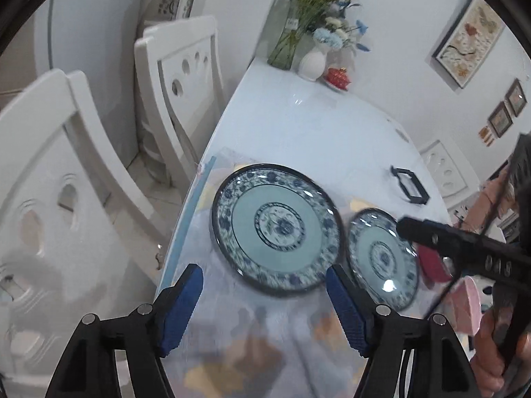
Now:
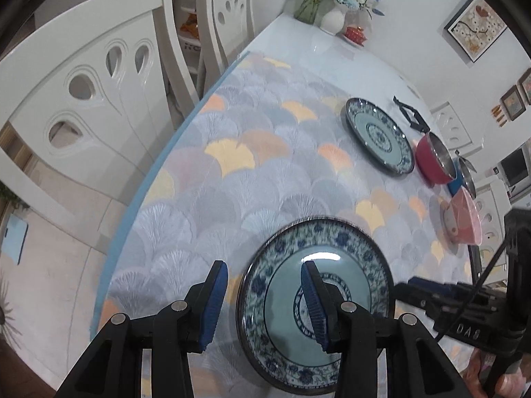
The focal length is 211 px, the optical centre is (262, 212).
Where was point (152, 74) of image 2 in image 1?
[91, 220]
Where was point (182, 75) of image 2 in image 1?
[133, 201]
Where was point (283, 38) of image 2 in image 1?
[258, 106]
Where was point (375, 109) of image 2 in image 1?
[377, 215]
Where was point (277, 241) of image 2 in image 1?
out of view
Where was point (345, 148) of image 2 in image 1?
hidden
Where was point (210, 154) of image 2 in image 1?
[190, 385]
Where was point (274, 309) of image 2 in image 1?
out of view
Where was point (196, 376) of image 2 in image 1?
out of view
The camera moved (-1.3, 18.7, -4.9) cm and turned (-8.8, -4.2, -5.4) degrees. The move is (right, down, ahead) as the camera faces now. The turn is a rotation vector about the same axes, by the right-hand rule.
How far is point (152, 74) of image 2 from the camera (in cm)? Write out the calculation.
Same point in image 1: (91, 220)
Lens distortion: too large to triangulate
Estimated depth ≈ 26.1 cm
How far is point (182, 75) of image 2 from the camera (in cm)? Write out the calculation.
Same point in image 1: (133, 201)
Lens distortion: too large to triangulate
Estimated depth ≈ 32.5 cm
